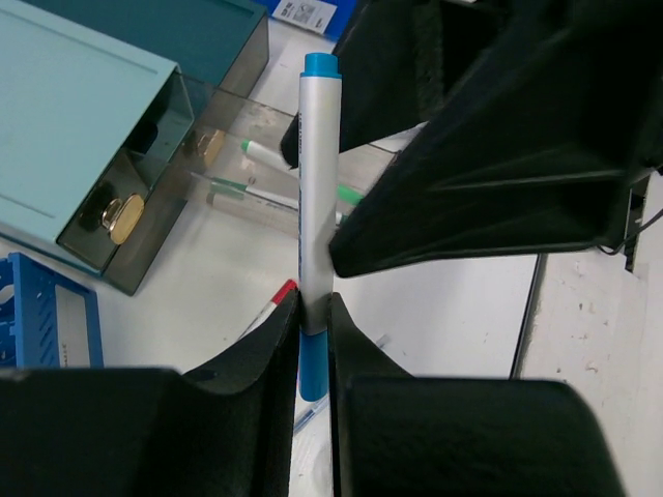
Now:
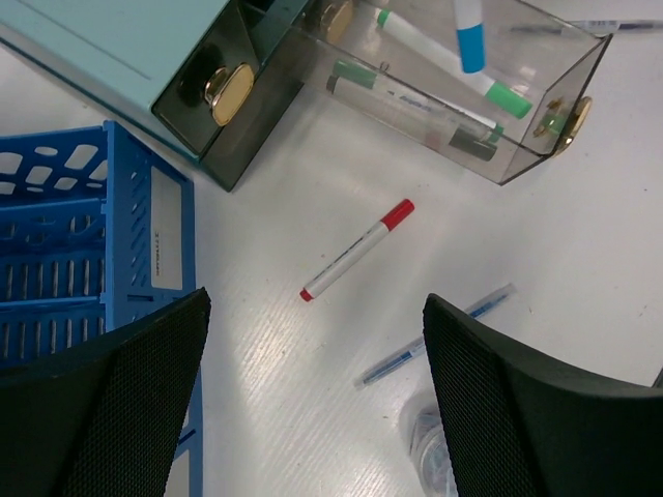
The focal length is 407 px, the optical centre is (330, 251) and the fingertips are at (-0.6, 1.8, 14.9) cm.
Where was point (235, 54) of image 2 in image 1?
[126, 185]
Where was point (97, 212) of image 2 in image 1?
[6, 335]
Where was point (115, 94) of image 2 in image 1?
[24, 233]
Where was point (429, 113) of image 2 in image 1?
[289, 214]
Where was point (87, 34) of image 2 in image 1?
out of view
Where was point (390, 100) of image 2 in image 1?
[258, 207]
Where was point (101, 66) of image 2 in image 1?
[7, 211]
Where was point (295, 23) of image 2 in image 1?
[174, 156]
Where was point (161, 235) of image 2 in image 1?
[68, 346]
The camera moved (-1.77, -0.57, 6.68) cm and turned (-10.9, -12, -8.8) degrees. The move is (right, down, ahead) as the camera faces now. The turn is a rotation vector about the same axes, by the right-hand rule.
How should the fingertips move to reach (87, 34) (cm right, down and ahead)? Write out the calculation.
In image 1: out of view, so can't triangulate
Estimated depth ≈ 22.1 cm
Right of the camera ≈ -13.4 cm
Down from the camera ≈ -11.9 cm
Offset = (right, down, depth) − fingertips = (-13.4, -11.9, 22.1) − (-0.6, 1.8, 14.9) = (-12.8, -13.7, 7.2) cm
If I closed now, would that point be between the fingertips? no
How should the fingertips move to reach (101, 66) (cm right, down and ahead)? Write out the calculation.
In image 1: (7, 211)
Lens distortion: small
With the camera's turn undone = (7, 211) rotated by (10.9, 12, 8.8) degrees = (131, 101)
Shift in y = 101 − 66 = 35 px
Pixels from centre = 101 − 251 = -150 px
Depth = (focal length × move down − pixels from centre × move ahead) / shift = (407 × (-0.57) − (-150) × 6.68) / 35 = (-231.99 − (-1002)) / 35 = 770.01 / 35 = 22.0 cm
Right of the camera ≈ -12.6 cm
Down from the camera ≈ -10.1 cm
Offset = (right, down, depth) − fingertips = (-12.6, -10.1, 22.0) − (-0.6, 1.8, 14.9) = (-12.0, -11.9, 7.1) cm
If I closed now, would that point be between the fingertips? no
